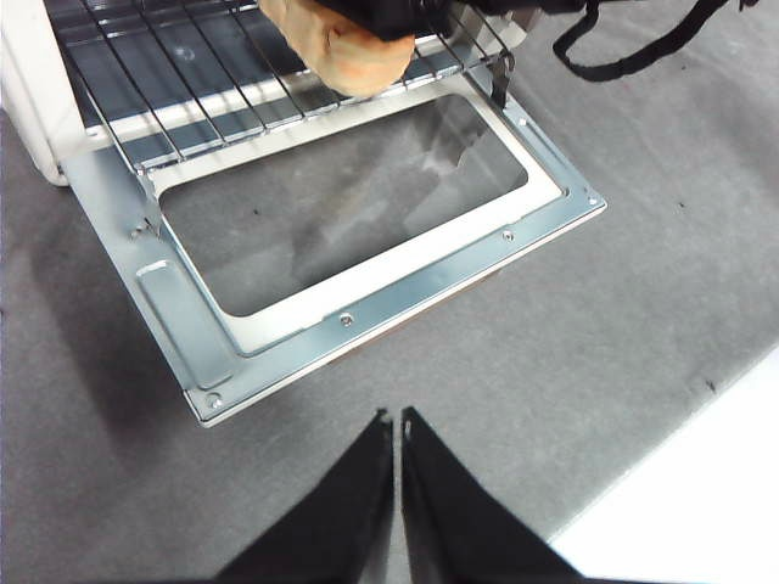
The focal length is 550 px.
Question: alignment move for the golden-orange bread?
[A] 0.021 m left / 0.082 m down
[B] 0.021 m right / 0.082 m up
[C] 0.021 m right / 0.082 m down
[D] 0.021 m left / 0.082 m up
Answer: D

